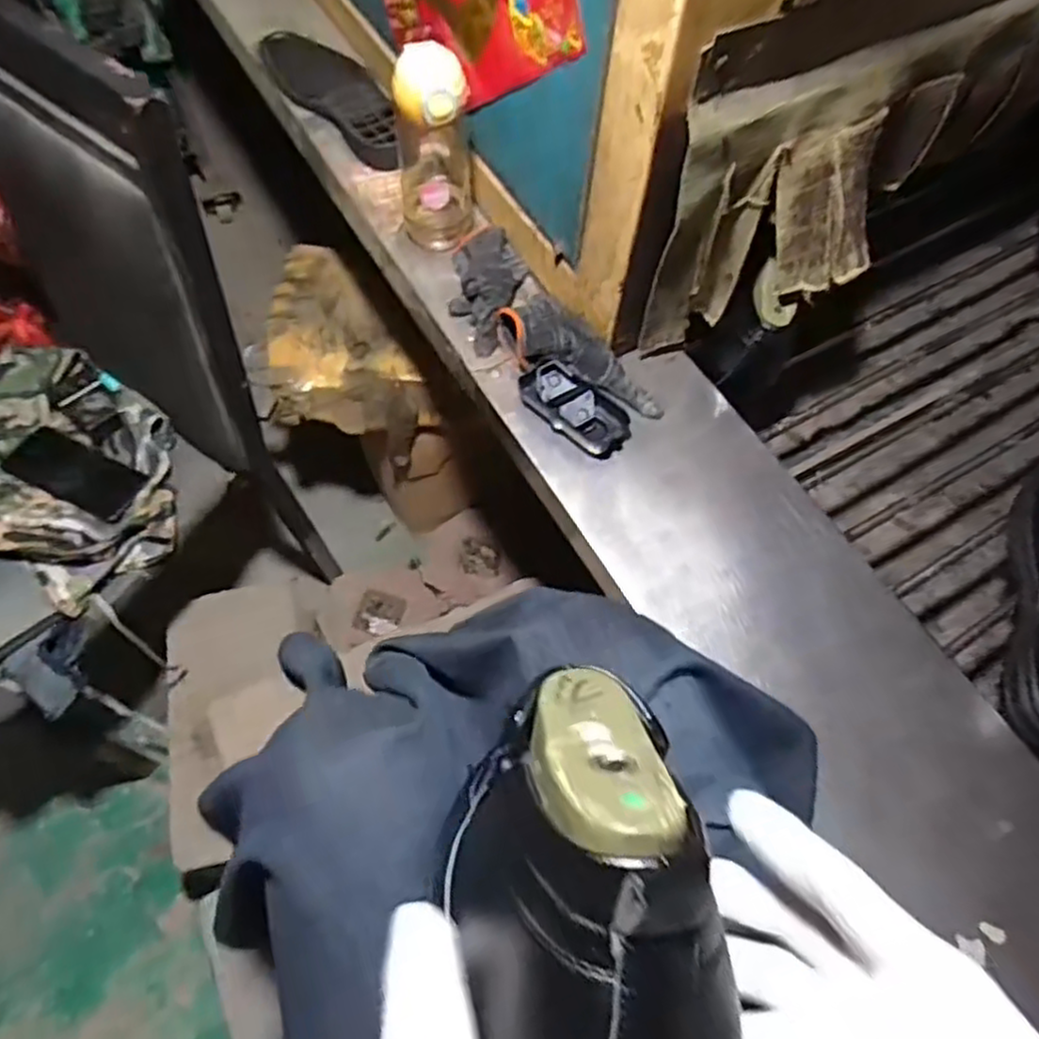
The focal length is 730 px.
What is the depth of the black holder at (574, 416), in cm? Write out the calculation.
Edges: (521, 374), (622, 445)
Real size ≈ 12.1 cm
Size in the image = sqrt((622 - 521)^2 + (445 - 374)^2) = 123 px
Depth = focal length * real size / size in the image = 730 * 12.1 / 123 = 71.8 cm
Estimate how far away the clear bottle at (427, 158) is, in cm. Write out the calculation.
Edges: (427, 40), (437, 250)
Real size ≈ 21.7 cm
Size in the image = sqrt((437 - 427)^2 + (250 - 40)^2) = 210 px
Depth = focal length * real size / size in the image = 730 * 21.7 / 210 = 75.4 cm
